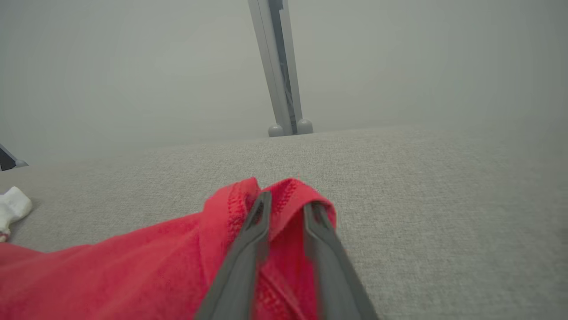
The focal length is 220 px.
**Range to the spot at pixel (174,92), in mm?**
530

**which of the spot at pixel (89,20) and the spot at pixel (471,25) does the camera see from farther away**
spot at pixel (89,20)

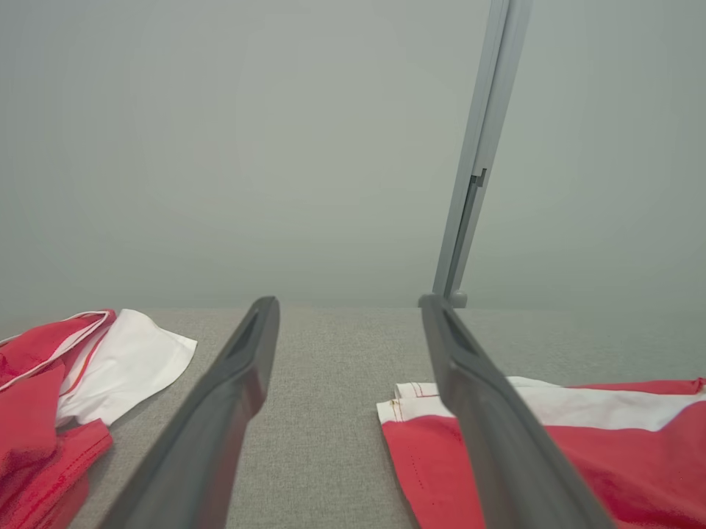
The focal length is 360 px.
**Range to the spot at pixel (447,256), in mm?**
750

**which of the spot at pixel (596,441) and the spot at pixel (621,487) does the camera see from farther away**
spot at pixel (596,441)

